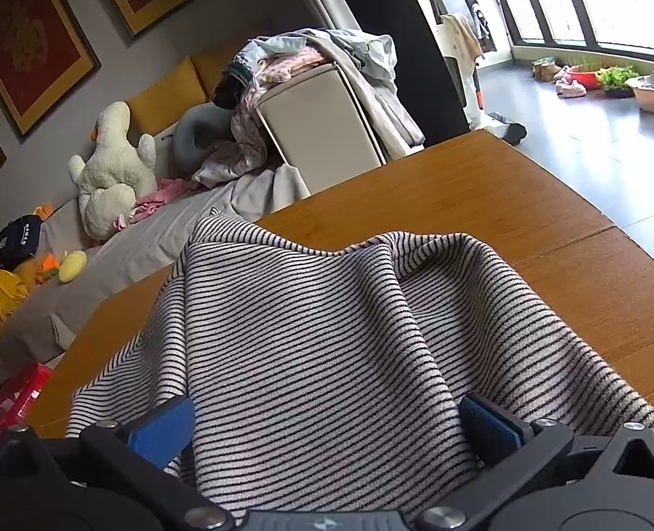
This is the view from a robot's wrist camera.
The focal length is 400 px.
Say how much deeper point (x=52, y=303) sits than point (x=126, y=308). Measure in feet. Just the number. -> 2.9
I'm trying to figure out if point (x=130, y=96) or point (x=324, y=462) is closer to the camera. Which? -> point (x=324, y=462)
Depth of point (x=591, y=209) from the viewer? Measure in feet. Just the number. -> 0.7
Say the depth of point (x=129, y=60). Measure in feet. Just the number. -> 5.3
